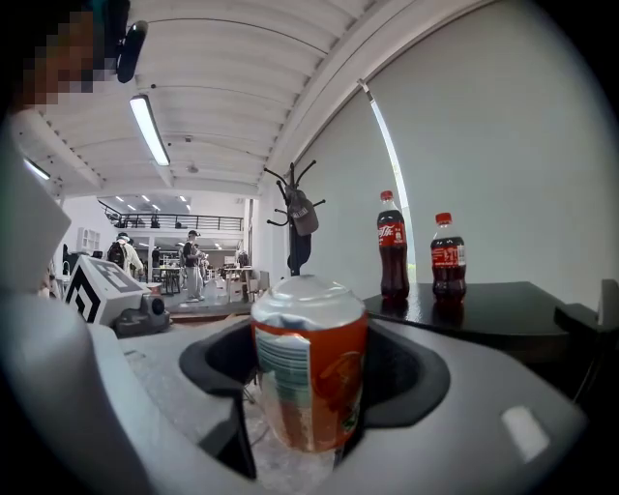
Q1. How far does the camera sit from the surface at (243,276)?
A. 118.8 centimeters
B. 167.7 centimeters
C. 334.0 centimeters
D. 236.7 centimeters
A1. C

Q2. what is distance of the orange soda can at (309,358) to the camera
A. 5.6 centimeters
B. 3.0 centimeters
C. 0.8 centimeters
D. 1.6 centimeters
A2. A

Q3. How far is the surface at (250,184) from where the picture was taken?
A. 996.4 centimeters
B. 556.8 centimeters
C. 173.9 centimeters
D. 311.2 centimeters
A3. D

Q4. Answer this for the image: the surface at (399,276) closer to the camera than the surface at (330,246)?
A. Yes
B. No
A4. A

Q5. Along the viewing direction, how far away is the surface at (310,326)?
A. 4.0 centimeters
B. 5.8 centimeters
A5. B

